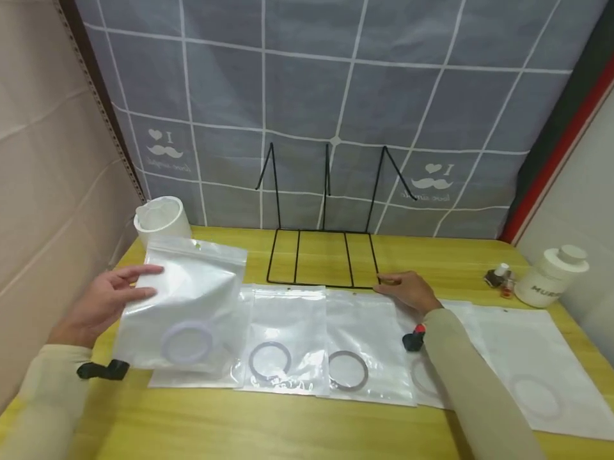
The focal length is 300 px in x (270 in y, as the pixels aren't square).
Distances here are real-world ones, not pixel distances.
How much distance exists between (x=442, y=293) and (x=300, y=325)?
313mm

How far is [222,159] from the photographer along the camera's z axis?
685 mm

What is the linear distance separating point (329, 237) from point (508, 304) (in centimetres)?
41.2

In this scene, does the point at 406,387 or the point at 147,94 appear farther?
the point at 147,94

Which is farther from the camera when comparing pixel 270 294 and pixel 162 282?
pixel 270 294

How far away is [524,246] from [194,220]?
2.768 feet

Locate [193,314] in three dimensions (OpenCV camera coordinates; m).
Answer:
(-0.176, 0.146, 0.449)

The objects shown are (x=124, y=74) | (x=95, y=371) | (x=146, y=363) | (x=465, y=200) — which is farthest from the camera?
(x=465, y=200)

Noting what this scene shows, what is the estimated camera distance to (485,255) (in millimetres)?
772

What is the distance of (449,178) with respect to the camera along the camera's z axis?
0.684 metres

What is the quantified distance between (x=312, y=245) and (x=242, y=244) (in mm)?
183

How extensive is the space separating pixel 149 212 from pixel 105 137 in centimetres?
29.9

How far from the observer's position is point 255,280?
67.2 cm

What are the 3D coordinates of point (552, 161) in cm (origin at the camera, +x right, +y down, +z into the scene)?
(53.1, -16.5, 69.0)

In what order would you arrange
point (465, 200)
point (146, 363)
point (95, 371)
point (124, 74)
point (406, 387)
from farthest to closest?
point (465, 200)
point (124, 74)
point (406, 387)
point (146, 363)
point (95, 371)

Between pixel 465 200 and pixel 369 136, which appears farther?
pixel 465 200

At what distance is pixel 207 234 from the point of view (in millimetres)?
791

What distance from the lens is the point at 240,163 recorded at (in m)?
0.690

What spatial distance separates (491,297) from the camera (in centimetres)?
64.9

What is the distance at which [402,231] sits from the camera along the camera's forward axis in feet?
2.643

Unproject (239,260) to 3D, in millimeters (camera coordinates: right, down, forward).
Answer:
(-103, 52, 451)

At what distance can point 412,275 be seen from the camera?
616 millimetres

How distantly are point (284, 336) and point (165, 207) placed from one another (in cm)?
43.0
